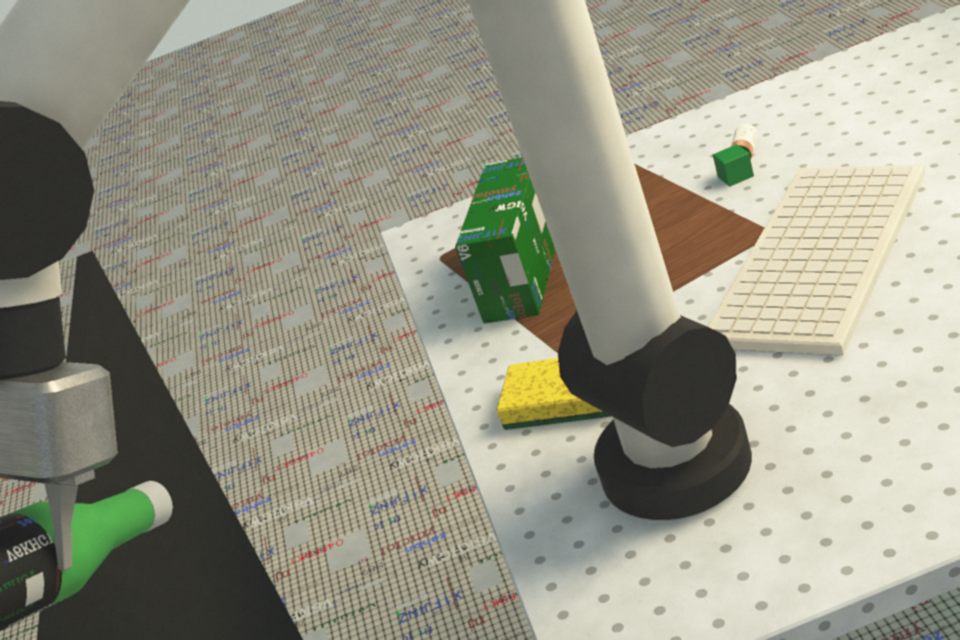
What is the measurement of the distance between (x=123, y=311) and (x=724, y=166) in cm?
72.7

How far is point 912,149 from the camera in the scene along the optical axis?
1.370 meters

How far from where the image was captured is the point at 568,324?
1.020 m

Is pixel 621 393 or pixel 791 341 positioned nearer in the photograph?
pixel 621 393

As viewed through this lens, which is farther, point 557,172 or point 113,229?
point 113,229

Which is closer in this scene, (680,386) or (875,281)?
(680,386)

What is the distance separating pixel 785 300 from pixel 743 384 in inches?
4.08

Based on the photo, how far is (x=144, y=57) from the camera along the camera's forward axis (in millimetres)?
726

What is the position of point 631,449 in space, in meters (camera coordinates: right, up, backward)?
(0.119, -0.102, -1.026)

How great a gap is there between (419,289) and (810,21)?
9.153 feet

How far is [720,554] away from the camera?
0.974m

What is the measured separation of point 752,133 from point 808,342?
0.406 metres

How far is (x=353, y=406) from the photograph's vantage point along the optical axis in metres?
2.922

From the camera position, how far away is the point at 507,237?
1.278 m

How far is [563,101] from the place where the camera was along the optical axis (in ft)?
2.792

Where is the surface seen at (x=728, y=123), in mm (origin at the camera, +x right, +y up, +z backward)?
(295, 233, -1549)

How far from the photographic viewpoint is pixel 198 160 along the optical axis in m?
4.492
